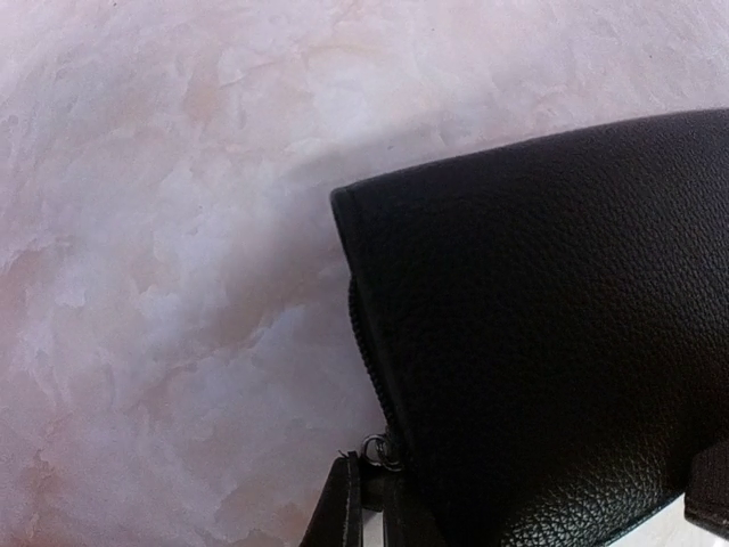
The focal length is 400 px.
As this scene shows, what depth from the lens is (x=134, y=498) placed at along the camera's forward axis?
0.292 ft

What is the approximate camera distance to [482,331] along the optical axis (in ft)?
0.259

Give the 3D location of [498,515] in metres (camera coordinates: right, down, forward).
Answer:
(0.028, 0.050, 0.070)

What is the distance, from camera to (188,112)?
10.1 cm

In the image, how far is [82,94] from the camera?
0.098 m

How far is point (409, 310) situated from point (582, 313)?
0.127 feet

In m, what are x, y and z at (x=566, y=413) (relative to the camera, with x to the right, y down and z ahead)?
(0.042, 0.029, 0.074)

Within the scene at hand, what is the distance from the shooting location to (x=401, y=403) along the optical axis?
7.8 cm

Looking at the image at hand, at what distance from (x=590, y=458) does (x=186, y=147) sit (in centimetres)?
12.7

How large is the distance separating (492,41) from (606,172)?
0.203ft

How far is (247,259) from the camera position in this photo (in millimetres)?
100

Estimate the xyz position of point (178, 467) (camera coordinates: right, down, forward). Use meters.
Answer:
(-0.050, 0.052, 0.092)

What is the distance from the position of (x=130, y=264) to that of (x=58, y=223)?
0.030 meters

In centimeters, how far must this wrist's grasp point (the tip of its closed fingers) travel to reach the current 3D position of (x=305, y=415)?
2.2

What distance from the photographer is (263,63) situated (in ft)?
0.346

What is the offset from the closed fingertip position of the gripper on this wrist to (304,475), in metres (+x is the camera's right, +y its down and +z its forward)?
(-0.017, 0.002, 0.001)

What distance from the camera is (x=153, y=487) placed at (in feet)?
0.296

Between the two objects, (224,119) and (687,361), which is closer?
(687,361)

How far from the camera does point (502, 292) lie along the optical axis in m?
0.080

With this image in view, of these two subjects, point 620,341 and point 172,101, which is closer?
point 620,341

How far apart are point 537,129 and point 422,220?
0.062 m

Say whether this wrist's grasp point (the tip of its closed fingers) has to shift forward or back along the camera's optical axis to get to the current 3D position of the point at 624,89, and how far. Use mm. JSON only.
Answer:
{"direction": "forward", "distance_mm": 27}

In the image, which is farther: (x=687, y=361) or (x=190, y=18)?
(x=190, y=18)

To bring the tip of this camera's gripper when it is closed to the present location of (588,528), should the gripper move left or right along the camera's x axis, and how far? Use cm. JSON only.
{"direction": "right", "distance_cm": 4.9}

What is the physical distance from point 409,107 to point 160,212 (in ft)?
0.248
